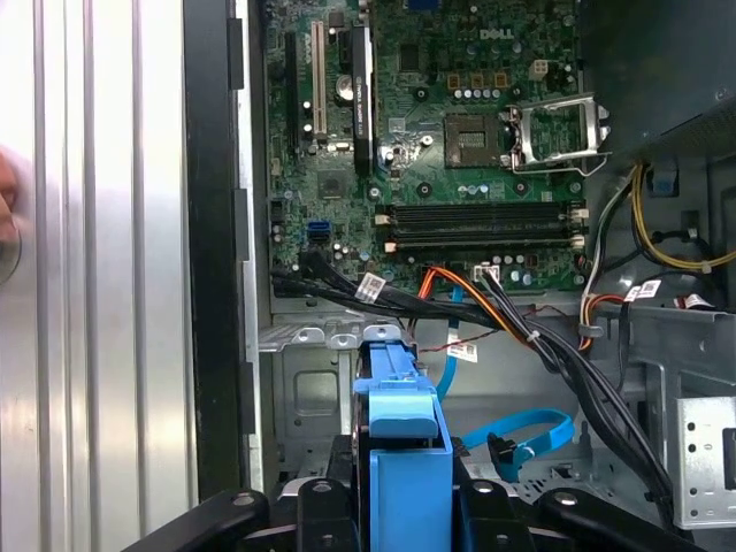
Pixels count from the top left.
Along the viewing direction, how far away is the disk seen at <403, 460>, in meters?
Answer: 0.120 metres
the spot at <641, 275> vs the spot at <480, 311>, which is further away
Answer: the spot at <641, 275>
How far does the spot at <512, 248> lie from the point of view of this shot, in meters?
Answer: 0.348 metres
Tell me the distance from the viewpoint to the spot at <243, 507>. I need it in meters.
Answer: 0.104 metres
